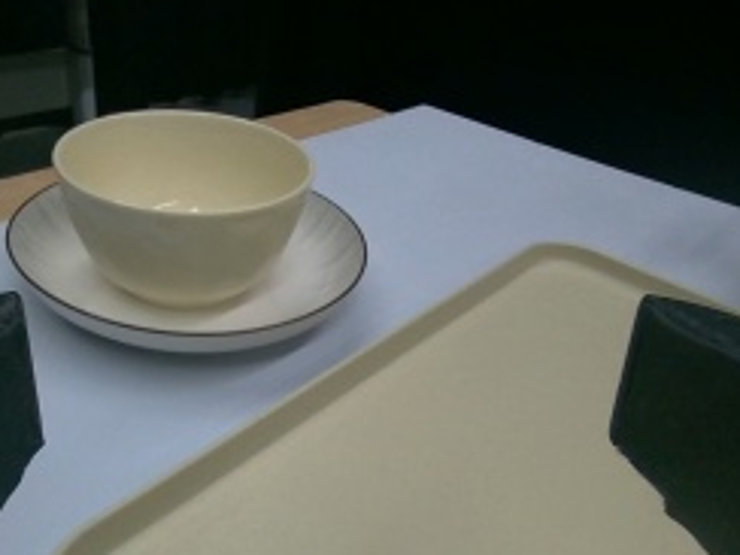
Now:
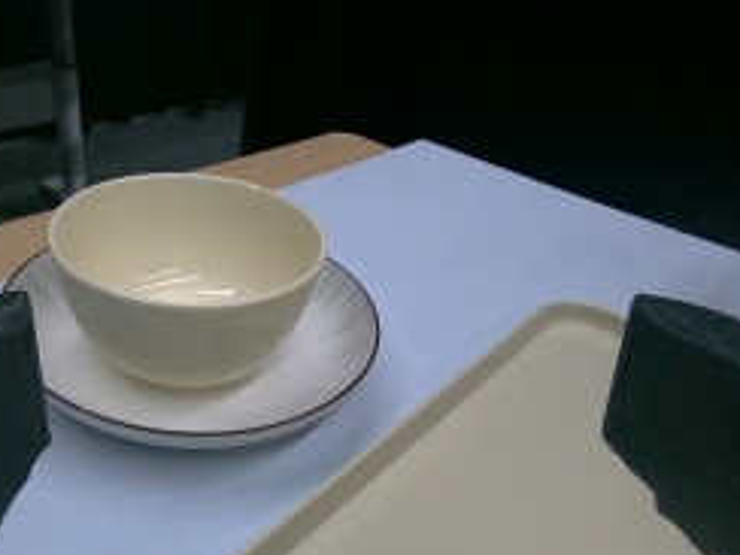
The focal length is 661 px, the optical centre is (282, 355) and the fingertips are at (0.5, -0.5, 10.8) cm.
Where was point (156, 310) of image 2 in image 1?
[151, 216]
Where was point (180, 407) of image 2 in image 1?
[176, 322]
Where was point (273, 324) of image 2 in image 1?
[261, 241]
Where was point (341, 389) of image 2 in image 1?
[326, 302]
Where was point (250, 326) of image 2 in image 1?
[238, 236]
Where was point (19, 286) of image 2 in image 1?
[27, 218]
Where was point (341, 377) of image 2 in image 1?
[327, 296]
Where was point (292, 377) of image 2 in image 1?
[282, 301]
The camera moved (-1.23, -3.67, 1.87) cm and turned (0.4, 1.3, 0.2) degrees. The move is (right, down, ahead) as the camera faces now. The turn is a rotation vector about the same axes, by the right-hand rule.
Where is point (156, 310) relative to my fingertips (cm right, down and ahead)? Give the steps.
Match in image 1: (151, 216)
Lens distortion: small
Without the rotation = (151, 216) rotated by (-0.4, -1.3, -0.2) degrees = (135, 221)
Disparity in y = 221 − 310 = -89 px
Pixels from centre = 221 − 355 = -134 px
Depth = (focal length × move down − pixels from centre × move ahead) ÷ disparity = (661 × (-3.67) − (-134) × 1.87) ÷ (-89) = (-2425.87 − (-250.58)) ÷ (-89) = -2175.29 ÷ (-89) = 24.4 cm
Right of the camera = (x − centre x) × depth ÷ focal length = (156 − 282) × 24.4 ÷ 661 = -4.7 cm
Down from the camera = (y − centre y) × depth ÷ focal length = (310 − 355) × 24.4 ÷ 661 = -1.7 cm
From the fingertips = (right, down, depth) − fingertips = (-4.7, -1.7, 24.4) − (0.5, -0.5, 10.8) = (-5.2, -1.2, 13.6) cm
Would the fingertips close on that exact spot? no
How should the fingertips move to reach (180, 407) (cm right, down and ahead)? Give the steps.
Match in image 1: (176, 322)
Lens distortion: small
Without the rotation = (176, 322) rotated by (-0.4, -1.3, -0.2) degrees = (160, 327)
Disparity in y = 327 − 407 = -80 px
Pixels from centre = 327 − 355 = -28 px
Depth = (focal length × move down − pixels from centre × move ahead) ÷ disparity = (661 × (-3.67) − (-28) × 1.87) ÷ (-80) = (-2425.87 − (-52.36)) ÷ (-80) = -2373.51 ÷ (-80) = 29.7 cm
Right of the camera = (x − centre x) × depth ÷ focal length = (180 − 282) × 29.7 ÷ 661 = -4.6 cm
Down from the camera = (y − centre y) × depth ÷ focal length = (407 − 355) × 29.7 ÷ 661 = 2.3 cm
From the fingertips = (right, down, depth) − fingertips = (-4.6, 2.3, 29.7) − (0.5, -0.5, 10.8) = (-5.1, 2.8, 18.9) cm
Would the fingertips close on that exact spot? no
